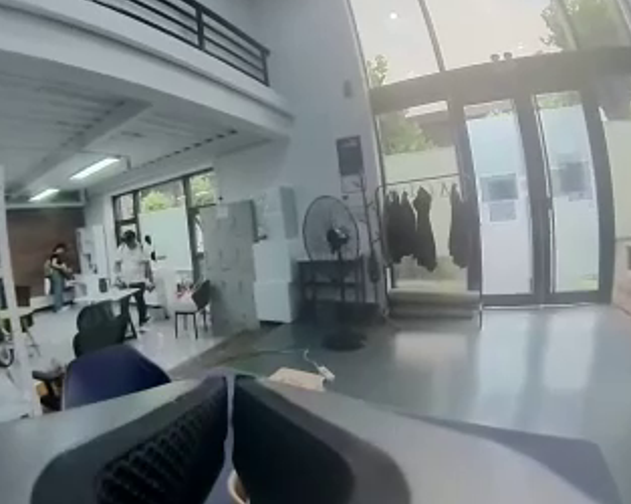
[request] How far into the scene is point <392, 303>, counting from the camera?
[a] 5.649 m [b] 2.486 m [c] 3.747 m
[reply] [c] 3.747 m
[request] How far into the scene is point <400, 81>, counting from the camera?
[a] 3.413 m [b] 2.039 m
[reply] [a] 3.413 m
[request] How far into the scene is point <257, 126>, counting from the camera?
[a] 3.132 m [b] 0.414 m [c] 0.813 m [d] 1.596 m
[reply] [a] 3.132 m
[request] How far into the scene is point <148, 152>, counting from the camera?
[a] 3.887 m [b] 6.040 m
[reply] [a] 3.887 m
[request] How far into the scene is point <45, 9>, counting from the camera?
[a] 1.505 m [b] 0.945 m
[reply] [b] 0.945 m
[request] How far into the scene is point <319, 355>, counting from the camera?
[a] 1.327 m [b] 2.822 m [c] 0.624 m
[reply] [b] 2.822 m
